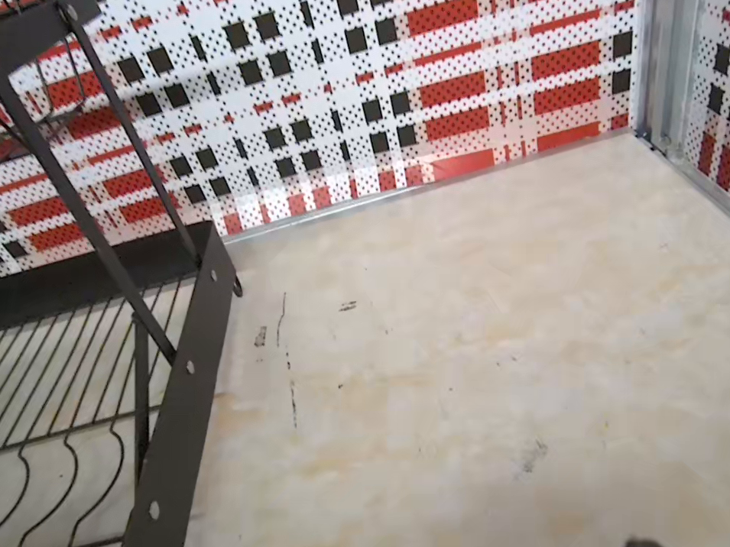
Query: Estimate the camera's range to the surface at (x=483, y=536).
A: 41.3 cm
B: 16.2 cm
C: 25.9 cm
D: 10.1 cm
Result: C
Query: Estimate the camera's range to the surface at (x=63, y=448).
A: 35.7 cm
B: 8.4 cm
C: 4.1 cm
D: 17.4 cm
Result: A
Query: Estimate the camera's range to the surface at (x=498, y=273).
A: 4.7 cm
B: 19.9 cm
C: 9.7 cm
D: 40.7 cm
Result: D
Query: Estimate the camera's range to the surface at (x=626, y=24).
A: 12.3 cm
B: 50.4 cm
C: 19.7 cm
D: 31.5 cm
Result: B
